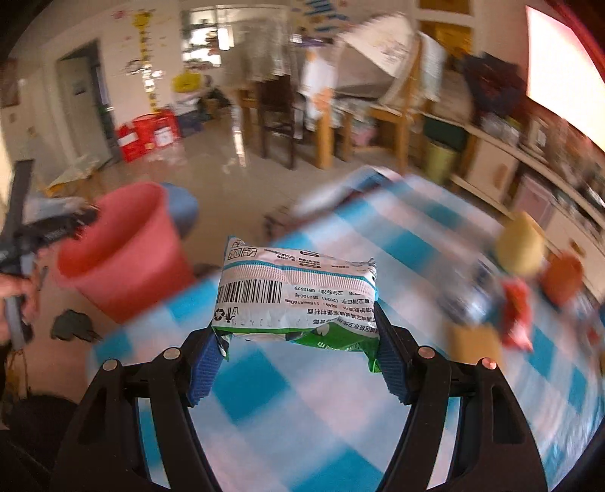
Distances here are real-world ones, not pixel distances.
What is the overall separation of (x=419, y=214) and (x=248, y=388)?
0.989 feet

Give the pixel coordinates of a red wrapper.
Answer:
[516, 314]

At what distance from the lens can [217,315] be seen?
0.304 feet

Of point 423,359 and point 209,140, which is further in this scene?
point 209,140

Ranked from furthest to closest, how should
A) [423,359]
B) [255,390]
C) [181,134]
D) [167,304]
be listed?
[181,134], [167,304], [255,390], [423,359]

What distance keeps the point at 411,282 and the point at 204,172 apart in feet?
5.42

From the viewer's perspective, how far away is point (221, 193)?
128.1 cm

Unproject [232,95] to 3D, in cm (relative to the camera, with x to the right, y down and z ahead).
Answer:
(-57.5, -130.9, 164.7)

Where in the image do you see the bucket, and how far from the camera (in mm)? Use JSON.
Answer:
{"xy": [121, 257], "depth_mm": 201}

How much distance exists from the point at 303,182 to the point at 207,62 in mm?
2802

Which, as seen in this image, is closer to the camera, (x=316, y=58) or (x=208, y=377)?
(x=208, y=377)

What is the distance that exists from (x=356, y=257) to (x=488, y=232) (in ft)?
0.76

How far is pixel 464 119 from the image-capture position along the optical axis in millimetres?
932

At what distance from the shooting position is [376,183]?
1.171 feet

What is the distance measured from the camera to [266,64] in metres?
0.93

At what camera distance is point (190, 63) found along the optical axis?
2107mm

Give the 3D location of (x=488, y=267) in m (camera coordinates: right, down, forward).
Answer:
(0.214, 0.023, 0.197)

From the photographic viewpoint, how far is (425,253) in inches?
9.67

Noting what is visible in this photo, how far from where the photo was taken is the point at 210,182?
141.0 centimetres
